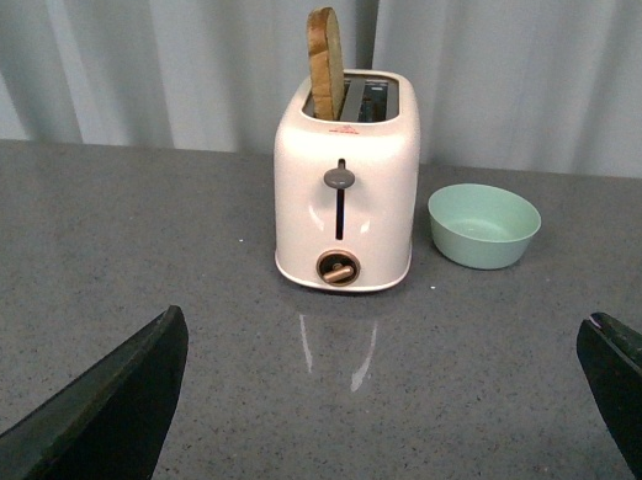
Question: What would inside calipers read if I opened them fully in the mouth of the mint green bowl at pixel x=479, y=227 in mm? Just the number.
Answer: 119

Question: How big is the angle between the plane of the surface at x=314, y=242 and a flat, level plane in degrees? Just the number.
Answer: 89

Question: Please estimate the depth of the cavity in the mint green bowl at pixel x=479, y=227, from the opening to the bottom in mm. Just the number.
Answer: 42

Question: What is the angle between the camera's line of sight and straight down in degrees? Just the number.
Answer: 57

